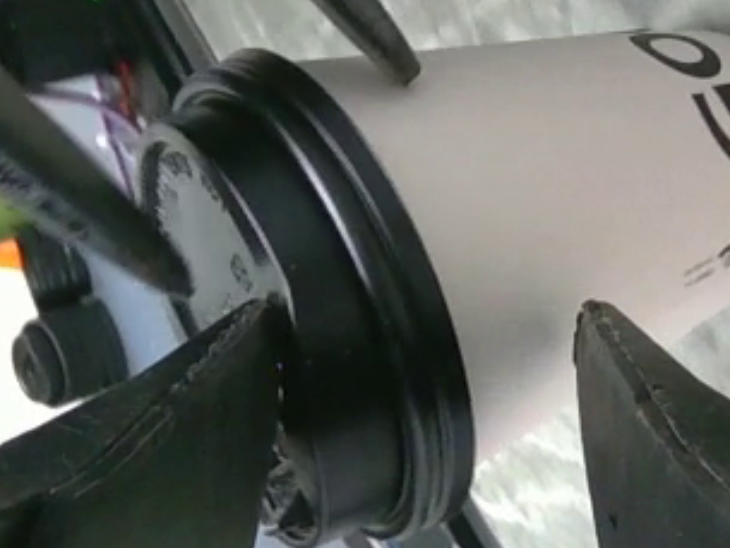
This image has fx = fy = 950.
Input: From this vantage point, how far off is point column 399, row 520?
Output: 6.0 inches
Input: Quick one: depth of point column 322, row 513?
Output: 5.8 inches
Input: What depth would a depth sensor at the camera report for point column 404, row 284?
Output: 5.3 inches
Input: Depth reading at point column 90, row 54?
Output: 23.0 inches
